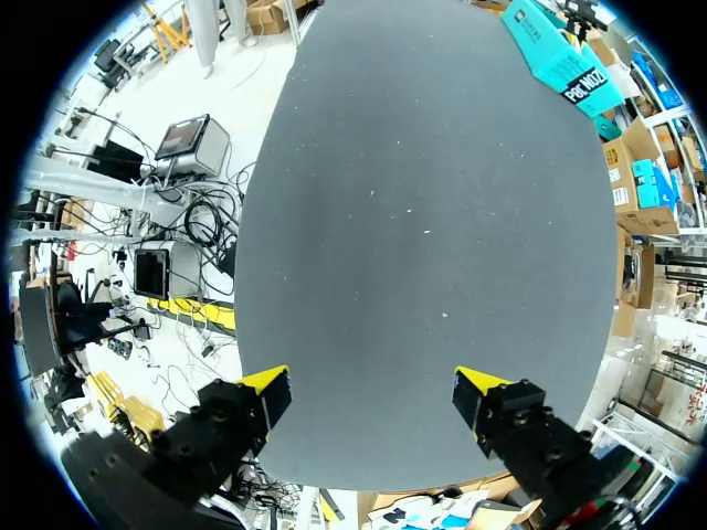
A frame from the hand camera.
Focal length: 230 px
1. How far off is pixel x=452, y=427 from whoever took this picture?
Options: 50cm | 27cm
27cm
2. What's the depth to pixel x=382, y=283?
Options: 25cm | 8cm | 14cm
25cm
3. Find the depth of pixel x=178, y=212.
Options: 123cm | 199cm | 75cm
75cm
4. What depth would a depth sensor at the camera report for pixel x=515, y=203?
Options: 26cm | 41cm
26cm
5. how far pixel x=431, y=264 from pixel x=515, y=203
Options: 5cm | 9cm | 15cm
15cm
